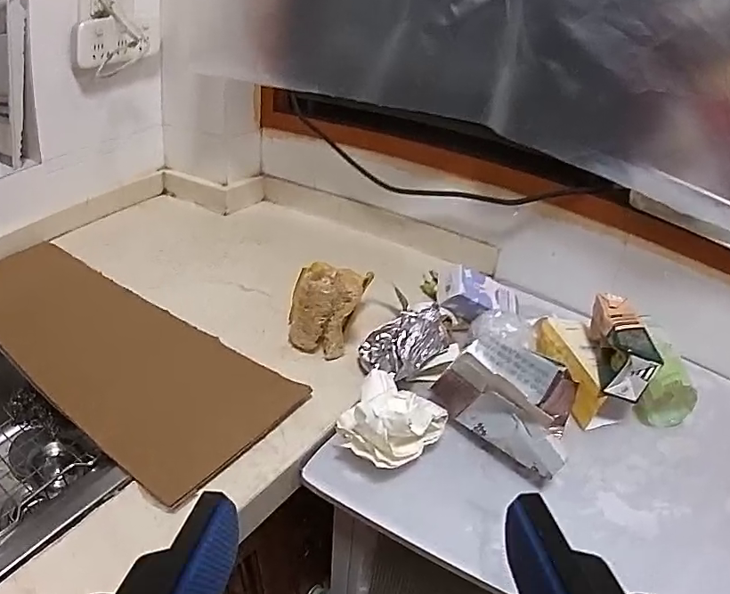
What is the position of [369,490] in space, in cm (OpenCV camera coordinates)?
(0.4, 15.0, 40.9)

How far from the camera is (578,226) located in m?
0.61

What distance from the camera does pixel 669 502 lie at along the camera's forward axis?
41.0 centimetres

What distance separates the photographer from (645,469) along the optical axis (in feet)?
1.46

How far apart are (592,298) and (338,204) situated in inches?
15.16

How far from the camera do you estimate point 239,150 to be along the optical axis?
81.3 cm

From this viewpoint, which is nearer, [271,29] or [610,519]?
[610,519]

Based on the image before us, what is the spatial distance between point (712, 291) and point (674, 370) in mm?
133

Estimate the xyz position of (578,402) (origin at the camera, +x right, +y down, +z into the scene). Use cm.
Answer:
(20.2, 9.7, 48.7)

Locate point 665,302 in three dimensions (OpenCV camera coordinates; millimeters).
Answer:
(350, -1, 574)

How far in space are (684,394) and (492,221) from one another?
0.32m

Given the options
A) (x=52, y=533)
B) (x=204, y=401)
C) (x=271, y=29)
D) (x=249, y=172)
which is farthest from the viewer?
(x=249, y=172)

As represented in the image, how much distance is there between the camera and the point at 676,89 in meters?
0.45

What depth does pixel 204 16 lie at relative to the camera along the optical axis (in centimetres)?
71.2

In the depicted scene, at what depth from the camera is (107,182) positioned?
0.83m

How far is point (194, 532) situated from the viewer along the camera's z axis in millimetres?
95

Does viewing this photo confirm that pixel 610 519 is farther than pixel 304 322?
No

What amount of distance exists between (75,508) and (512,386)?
36.1 cm

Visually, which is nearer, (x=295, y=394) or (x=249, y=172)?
(x=295, y=394)

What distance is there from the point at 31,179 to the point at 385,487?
69.6 centimetres

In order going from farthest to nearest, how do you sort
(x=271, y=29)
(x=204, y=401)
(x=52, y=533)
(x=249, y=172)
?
(x=249, y=172)
(x=271, y=29)
(x=204, y=401)
(x=52, y=533)

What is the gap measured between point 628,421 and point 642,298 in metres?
0.17

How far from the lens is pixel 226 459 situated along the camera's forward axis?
392mm
